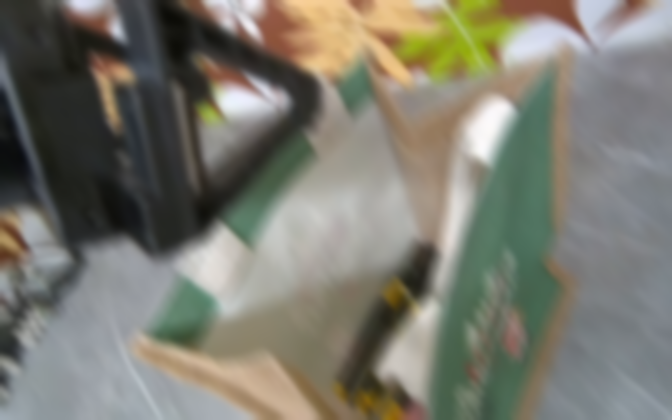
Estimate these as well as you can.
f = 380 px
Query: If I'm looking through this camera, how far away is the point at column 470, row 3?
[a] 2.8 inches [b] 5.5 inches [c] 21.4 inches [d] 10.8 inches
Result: c
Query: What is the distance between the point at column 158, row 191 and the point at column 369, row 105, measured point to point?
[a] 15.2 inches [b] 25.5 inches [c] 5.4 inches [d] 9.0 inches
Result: d
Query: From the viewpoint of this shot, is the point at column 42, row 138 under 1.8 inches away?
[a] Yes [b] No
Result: b
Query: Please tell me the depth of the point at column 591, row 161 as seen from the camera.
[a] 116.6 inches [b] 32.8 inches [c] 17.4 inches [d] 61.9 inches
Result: c
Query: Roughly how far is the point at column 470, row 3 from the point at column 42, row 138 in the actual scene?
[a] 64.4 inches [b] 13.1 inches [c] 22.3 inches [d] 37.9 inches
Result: c
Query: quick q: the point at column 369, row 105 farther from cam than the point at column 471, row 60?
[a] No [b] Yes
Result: a
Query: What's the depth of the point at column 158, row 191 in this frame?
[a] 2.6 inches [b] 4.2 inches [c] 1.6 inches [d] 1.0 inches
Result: b
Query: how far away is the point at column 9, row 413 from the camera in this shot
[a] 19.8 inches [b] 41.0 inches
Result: a
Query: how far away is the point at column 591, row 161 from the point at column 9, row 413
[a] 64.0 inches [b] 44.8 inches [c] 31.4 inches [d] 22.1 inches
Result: c
